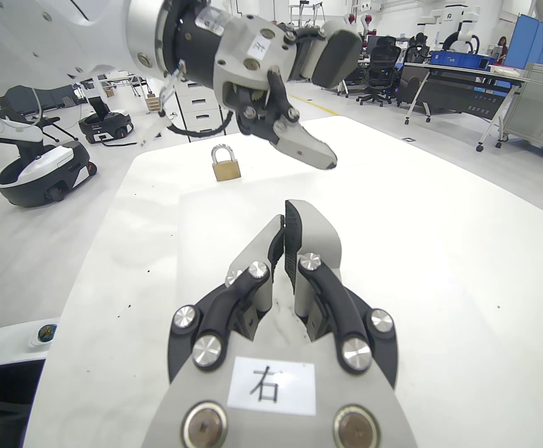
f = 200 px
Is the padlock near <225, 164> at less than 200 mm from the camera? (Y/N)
N.

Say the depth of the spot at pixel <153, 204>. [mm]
The spot at pixel <153, 204> sits about 330 mm away.

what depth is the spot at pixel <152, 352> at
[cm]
15.4 cm or so.

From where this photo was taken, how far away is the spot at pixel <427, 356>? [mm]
Estimated at 134 mm.

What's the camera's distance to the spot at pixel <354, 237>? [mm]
Roughly 231 mm.

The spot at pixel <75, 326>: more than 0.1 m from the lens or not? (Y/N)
Y.

